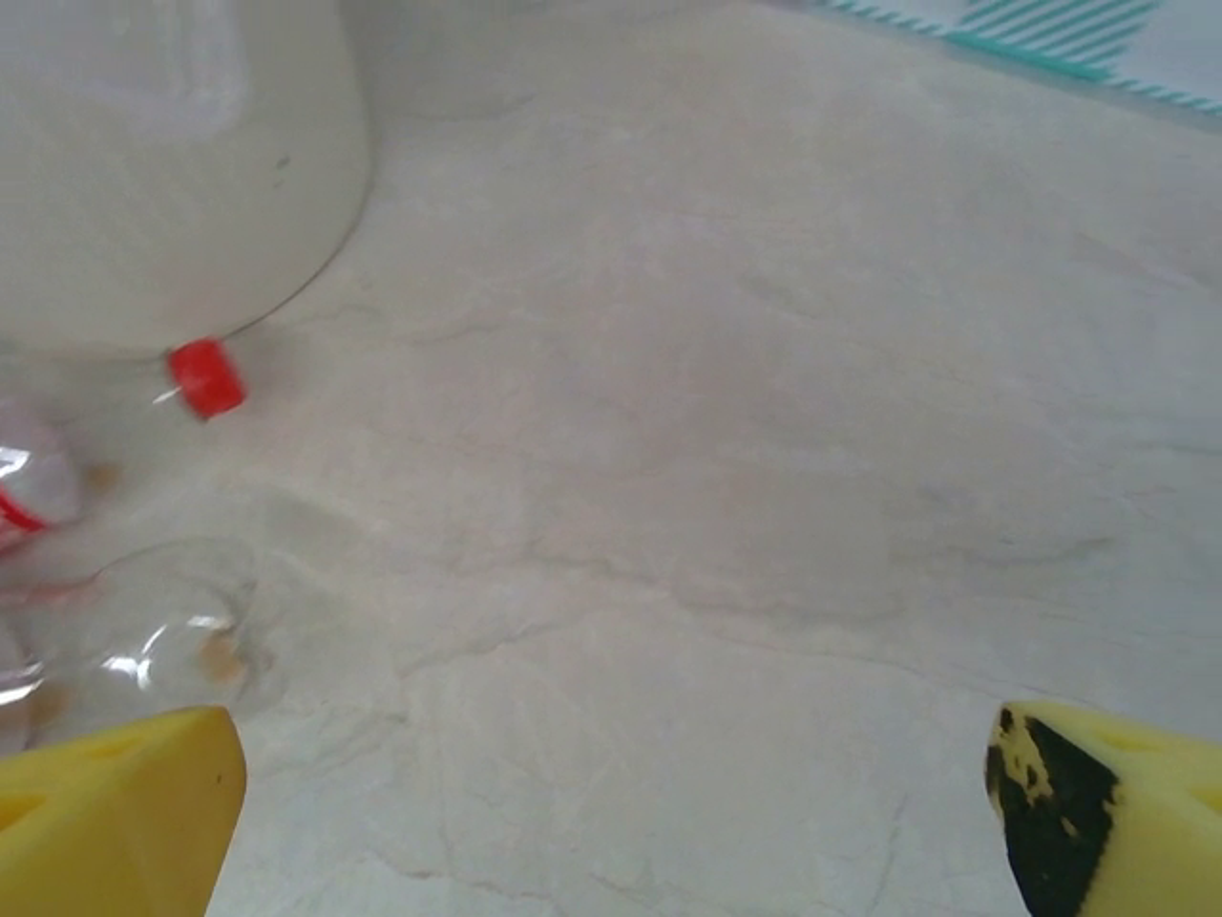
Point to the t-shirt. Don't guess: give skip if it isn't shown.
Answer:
skip
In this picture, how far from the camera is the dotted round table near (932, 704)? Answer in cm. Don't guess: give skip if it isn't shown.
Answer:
skip
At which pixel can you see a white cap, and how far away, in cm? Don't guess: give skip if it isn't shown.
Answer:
skip
